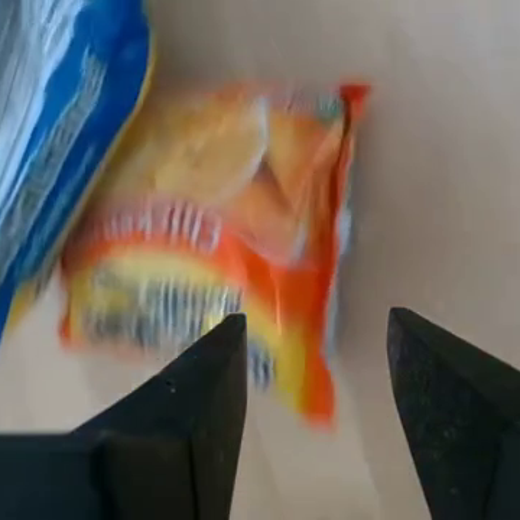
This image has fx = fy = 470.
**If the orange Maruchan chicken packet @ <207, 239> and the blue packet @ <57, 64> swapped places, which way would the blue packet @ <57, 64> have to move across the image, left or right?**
right

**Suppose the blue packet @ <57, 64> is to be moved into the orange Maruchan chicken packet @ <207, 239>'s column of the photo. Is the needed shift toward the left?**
no

